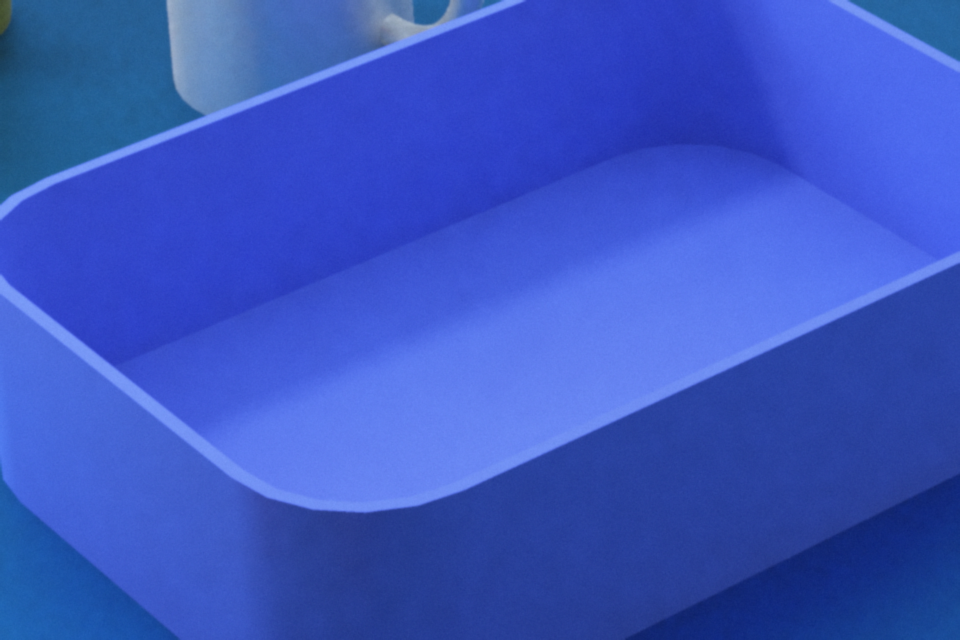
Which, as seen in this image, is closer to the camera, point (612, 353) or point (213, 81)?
point (612, 353)

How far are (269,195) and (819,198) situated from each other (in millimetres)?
170

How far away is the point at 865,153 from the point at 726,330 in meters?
0.077

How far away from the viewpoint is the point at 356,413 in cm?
111.3

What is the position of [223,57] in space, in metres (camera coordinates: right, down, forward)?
(-0.079, -0.081, 1.244)

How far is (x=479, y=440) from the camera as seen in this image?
110.0cm

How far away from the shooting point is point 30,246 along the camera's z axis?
1098 mm

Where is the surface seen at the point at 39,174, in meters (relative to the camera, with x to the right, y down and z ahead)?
(-0.135, -0.045, 1.235)

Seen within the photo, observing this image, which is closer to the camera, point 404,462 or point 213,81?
point 404,462

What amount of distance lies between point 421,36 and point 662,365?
120mm

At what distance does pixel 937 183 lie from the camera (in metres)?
1.157

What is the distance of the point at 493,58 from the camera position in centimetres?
117.7

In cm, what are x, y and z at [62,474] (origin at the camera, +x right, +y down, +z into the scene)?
(-11.0, 4.1, 105.8)

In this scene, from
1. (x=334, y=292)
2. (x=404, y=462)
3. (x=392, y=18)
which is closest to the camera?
(x=404, y=462)

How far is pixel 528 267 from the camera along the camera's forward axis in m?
1.174

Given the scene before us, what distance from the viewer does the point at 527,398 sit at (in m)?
1.116

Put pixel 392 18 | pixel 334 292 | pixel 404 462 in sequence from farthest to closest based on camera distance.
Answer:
pixel 392 18
pixel 334 292
pixel 404 462

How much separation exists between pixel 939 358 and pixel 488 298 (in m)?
0.158

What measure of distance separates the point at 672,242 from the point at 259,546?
24.4 cm

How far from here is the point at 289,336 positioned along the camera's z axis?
114.7 centimetres

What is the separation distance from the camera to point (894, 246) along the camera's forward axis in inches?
46.32

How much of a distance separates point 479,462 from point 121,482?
4.35 inches

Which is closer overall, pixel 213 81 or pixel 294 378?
pixel 294 378
